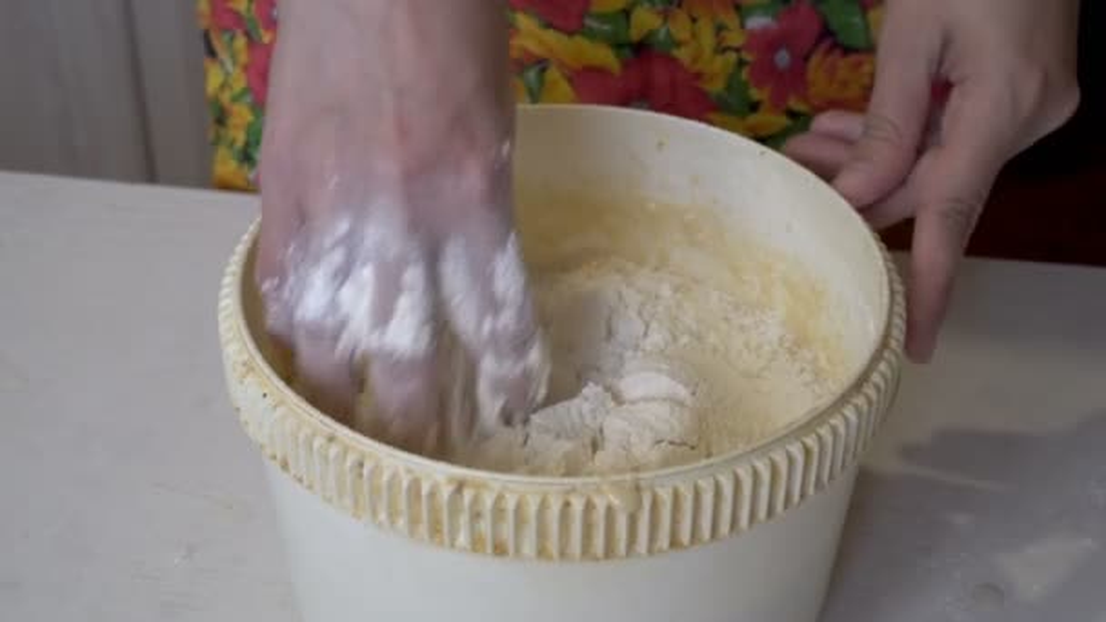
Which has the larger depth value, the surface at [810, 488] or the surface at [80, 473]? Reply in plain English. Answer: Of the pair the surface at [810, 488] and the surface at [80, 473], the one farther out is the surface at [80, 473].
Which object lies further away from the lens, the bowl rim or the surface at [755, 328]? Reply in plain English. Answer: In this photo, of the bowl rim and the surface at [755, 328], the more distant one is the surface at [755, 328].
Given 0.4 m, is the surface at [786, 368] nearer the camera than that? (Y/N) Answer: N
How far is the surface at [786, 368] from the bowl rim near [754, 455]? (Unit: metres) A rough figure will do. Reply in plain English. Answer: The surface at [786, 368] and the bowl rim near [754, 455] sit about 0.15 m from each other.
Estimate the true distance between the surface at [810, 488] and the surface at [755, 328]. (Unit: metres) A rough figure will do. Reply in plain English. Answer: The real-world distance between the surface at [810, 488] and the surface at [755, 328] is approximately 0.17 m.
